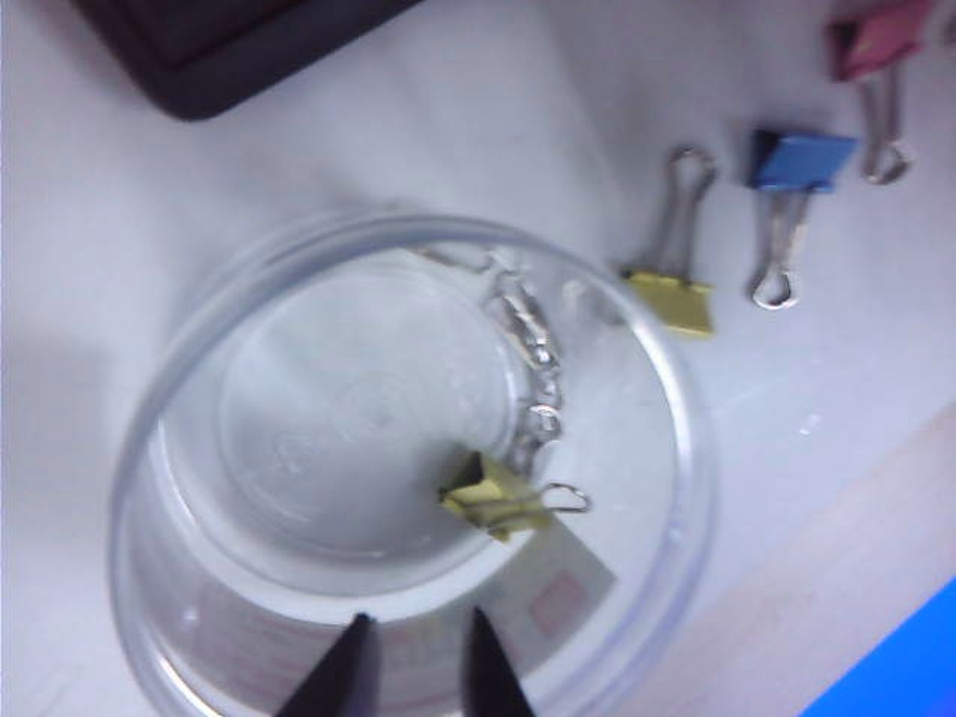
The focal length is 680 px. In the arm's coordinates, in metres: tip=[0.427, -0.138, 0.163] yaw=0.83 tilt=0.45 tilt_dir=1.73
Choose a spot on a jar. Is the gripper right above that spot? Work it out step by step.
Jar: pixel (405, 478)
Spot straight below the gripper: (364, 462)
Error right in the image ~ 0.010 m
Error up in the image ~ -0.005 m
Image right, in the arm's axes = (cos(yaw), sin(yaw)) = (cos(0.83), sin(0.83)) = (0.675, 0.738)
Image up, in the arm's axes = (-sin(yaw), cos(yaw)) = (-0.738, 0.675)
Move = error right * image right + error up * image up = 0.010 * (0.675, 0.738) + (-0.005) * (-0.738, 0.675) = (0.010, 0.004) m
Goal = tip + move = (0.427, -0.138) + (0.010, 0.004) = (0.437, -0.134) m
Length of the move = sqrt(0.010**2 + 0.004**2) = 0.011 m
Lined up (within 0.02 m)? 0.011 < 0.02, so yes
